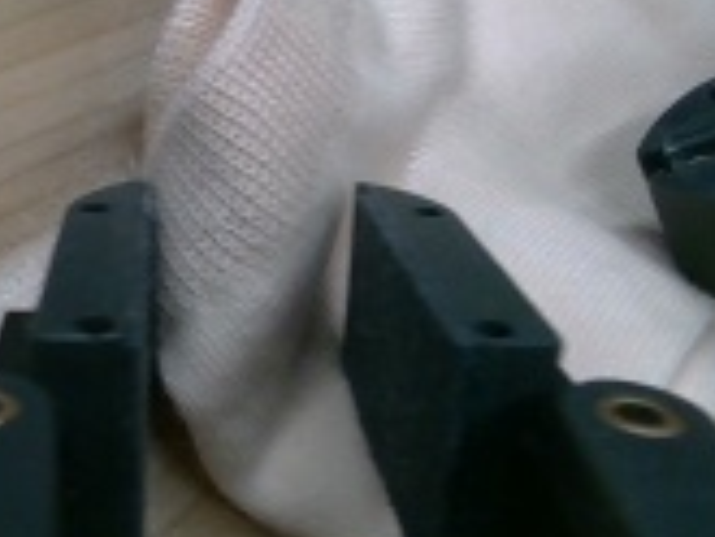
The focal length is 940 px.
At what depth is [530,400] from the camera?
0.074 m

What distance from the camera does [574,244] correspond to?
0.118 metres

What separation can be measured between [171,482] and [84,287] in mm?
27

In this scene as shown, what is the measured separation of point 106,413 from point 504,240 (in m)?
0.060

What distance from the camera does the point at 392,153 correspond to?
0.113 meters

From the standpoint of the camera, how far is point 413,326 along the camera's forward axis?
8.0 cm

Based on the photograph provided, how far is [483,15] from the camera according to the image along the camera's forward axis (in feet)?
0.460

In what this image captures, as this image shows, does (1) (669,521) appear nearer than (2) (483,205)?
Yes

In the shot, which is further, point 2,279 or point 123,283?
point 2,279

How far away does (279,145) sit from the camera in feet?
0.302

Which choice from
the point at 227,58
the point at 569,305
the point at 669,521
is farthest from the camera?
the point at 569,305

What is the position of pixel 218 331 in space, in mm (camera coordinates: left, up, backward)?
(14, -6, -92)

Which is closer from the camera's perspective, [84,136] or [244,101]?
[244,101]

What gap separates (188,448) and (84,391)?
0.027 meters

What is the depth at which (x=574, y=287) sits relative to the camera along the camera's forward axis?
0.113 metres

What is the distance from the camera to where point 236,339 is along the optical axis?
0.092 meters

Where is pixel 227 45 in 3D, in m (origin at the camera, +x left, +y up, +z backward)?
(0.013, 0.022, -0.089)

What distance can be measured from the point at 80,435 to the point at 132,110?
0.067 m

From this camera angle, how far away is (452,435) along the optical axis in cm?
7.4

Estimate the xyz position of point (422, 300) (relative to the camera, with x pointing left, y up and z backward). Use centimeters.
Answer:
(-0.5, -0.3, -7.8)

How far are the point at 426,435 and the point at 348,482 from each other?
0.019m

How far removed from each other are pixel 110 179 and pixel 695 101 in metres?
0.069

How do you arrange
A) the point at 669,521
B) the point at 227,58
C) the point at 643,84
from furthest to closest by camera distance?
1. the point at 643,84
2. the point at 227,58
3. the point at 669,521
